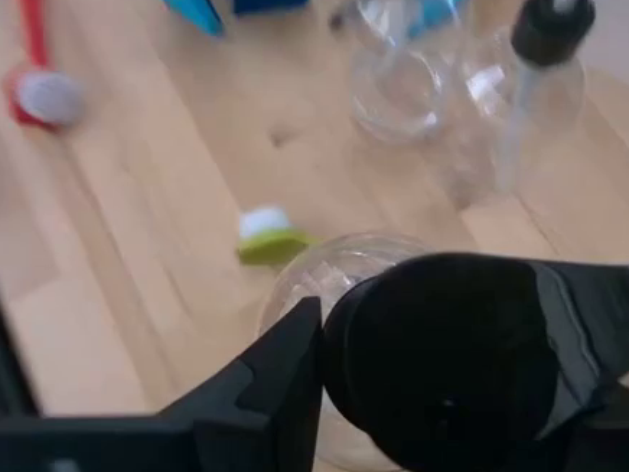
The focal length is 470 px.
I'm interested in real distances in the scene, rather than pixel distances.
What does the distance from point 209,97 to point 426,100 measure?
17.5 centimetres

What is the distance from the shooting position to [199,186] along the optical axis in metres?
0.372

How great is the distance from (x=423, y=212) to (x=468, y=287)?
290mm

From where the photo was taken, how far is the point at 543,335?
64 mm

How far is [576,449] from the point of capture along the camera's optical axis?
0.057m

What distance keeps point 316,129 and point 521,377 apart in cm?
32.7

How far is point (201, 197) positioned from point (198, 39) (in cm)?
13.8

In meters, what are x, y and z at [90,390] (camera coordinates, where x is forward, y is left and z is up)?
(0.351, 0.161, -0.112)

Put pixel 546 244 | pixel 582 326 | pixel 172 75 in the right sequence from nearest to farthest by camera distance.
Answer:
pixel 582 326 < pixel 546 244 < pixel 172 75

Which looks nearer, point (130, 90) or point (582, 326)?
point (582, 326)

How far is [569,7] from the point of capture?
0.181 m

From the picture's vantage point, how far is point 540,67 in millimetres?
203

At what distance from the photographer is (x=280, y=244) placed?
0.328 metres

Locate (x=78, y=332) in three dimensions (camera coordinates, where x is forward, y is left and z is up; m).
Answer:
(0.360, 0.173, -0.071)

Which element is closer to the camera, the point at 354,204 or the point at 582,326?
the point at 582,326

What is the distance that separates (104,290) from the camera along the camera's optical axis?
1.192ft

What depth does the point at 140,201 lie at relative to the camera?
37.5 cm
